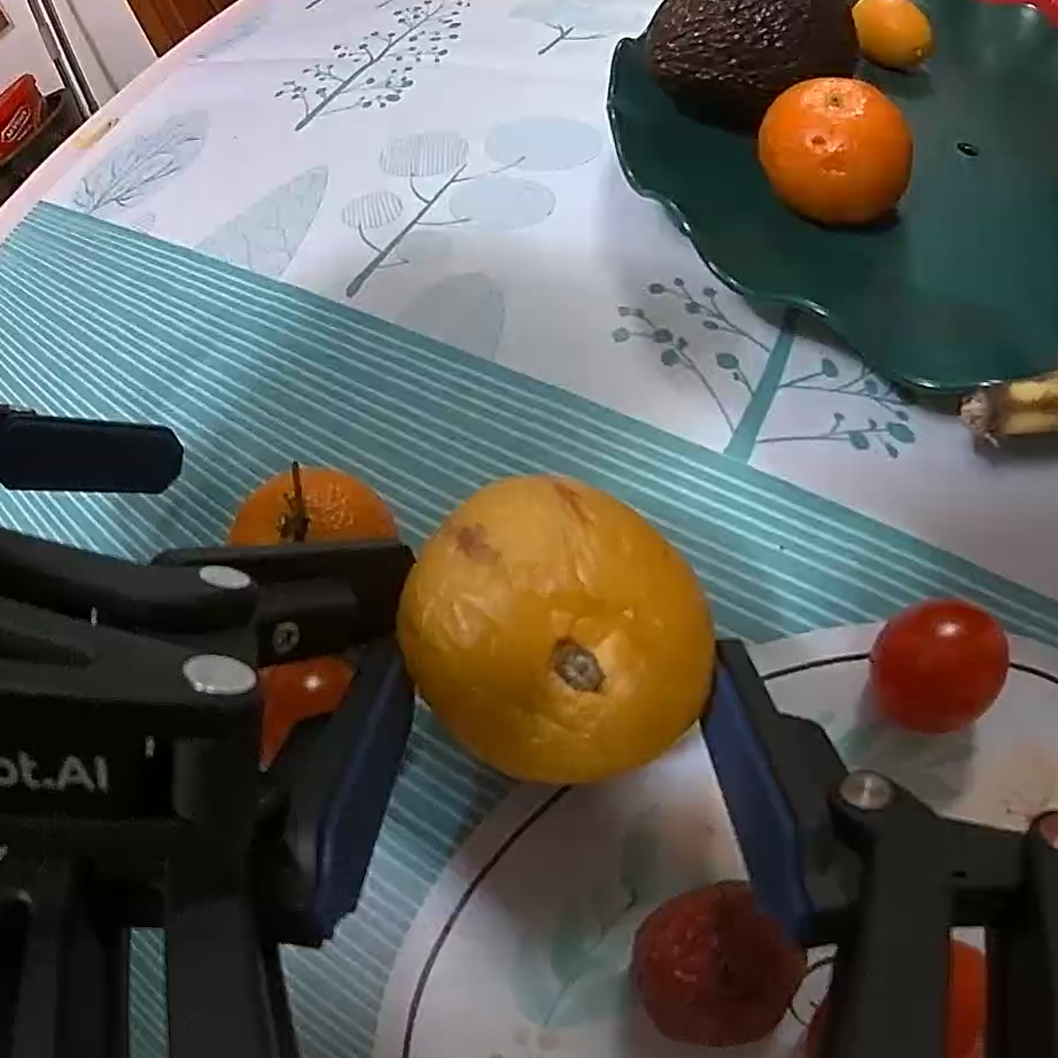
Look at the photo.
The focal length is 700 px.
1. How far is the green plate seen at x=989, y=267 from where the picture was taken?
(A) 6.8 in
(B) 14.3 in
(A) 6.8 in
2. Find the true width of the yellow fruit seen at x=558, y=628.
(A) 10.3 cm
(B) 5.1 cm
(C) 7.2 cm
(B) 5.1 cm
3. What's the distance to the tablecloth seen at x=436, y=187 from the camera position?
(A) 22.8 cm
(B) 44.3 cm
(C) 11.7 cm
(A) 22.8 cm
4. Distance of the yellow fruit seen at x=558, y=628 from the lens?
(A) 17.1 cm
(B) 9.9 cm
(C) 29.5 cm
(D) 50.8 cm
(B) 9.9 cm
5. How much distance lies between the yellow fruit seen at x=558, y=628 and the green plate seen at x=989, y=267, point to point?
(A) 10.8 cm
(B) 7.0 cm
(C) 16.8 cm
(C) 16.8 cm
